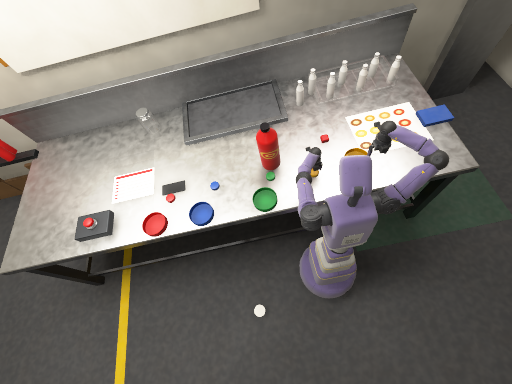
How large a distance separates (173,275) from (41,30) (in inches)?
79.17

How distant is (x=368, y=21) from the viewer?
67.41 inches

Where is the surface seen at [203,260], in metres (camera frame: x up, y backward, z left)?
(-0.626, -2.363, 0.479)

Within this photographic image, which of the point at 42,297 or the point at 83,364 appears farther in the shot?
the point at 42,297

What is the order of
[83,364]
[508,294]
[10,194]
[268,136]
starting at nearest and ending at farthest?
1. [268,136]
2. [508,294]
3. [83,364]
4. [10,194]

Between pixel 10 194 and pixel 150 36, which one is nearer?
pixel 150 36

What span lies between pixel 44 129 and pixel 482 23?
3609 mm

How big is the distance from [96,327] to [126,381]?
1.729 feet

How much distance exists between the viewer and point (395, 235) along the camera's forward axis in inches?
86.87

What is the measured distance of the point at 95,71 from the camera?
1.97 metres

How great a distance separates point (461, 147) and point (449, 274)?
1057 millimetres

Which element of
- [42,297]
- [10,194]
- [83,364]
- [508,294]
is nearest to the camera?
[508,294]

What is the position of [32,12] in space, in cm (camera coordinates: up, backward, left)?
(108.0, -155.7, 134.5)

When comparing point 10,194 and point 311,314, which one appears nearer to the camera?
point 311,314

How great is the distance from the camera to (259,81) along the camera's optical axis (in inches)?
78.55

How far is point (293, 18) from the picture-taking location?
1.88m

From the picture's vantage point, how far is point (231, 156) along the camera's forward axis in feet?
5.84

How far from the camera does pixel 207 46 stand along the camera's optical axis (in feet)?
6.41

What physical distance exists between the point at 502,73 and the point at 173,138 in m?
3.48

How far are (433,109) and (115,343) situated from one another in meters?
2.97

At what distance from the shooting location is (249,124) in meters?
1.83

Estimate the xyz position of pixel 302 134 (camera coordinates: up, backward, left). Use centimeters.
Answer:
(39.5, -177.6, -31.9)

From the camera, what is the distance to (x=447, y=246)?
211.0 centimetres
